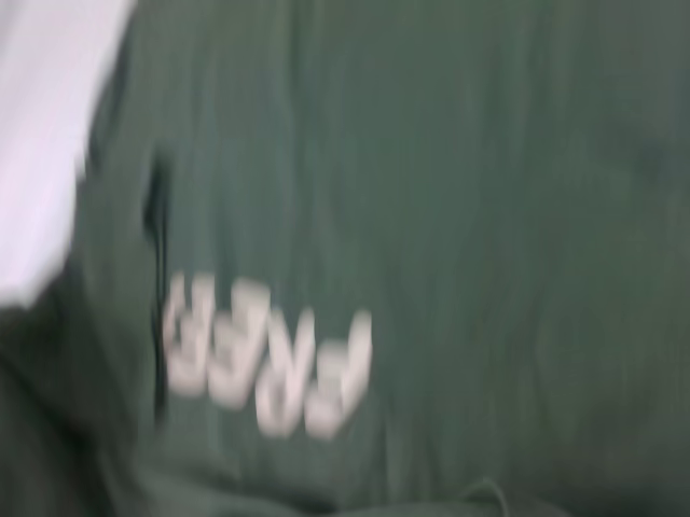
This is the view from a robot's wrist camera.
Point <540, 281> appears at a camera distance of 273 millimetres.
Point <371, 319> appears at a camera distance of 320 millimetres.
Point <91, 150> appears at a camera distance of 547 millimetres.
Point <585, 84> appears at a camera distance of 282 millimetres.
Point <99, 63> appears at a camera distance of 598 millimetres.
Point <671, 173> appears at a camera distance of 248 millimetres.
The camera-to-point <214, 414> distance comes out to 374 millimetres.
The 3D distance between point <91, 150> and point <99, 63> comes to 103 millimetres.
